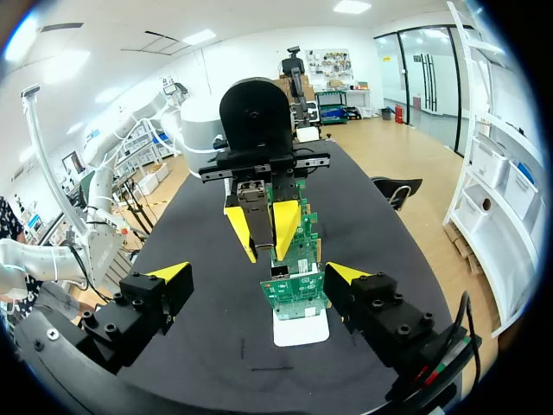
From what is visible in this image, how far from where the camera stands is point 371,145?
2.243 metres

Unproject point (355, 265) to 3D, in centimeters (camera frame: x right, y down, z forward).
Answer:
(16.0, 11.3, 28.0)

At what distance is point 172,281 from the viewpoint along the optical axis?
77mm

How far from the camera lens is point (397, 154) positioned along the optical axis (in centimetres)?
192.5

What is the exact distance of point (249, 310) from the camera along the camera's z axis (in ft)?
0.849

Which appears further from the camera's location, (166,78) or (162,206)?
(166,78)

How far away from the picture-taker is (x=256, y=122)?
0.170 meters

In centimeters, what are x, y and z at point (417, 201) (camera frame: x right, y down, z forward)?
(138.8, 0.2, 122.8)

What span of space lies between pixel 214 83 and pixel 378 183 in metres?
3.601

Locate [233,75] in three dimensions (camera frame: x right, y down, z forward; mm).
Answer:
(-620, -2508, 2966)

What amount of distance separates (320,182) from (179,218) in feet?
1.447

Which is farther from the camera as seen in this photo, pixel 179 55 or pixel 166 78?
pixel 166 78

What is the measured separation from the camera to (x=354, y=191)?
447 mm

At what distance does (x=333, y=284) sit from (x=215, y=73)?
3.994 m

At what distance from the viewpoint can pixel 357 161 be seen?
1.981 meters

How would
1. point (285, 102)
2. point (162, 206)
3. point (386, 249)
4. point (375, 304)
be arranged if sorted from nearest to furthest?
point (375, 304) → point (285, 102) → point (386, 249) → point (162, 206)

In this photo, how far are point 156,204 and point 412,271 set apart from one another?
9.197 ft

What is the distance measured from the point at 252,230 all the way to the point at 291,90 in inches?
98.36

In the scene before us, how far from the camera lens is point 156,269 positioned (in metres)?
0.364

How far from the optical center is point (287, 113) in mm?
164

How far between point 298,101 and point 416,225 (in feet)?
6.529

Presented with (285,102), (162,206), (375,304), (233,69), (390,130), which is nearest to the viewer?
(375,304)

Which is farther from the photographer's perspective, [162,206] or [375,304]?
[162,206]
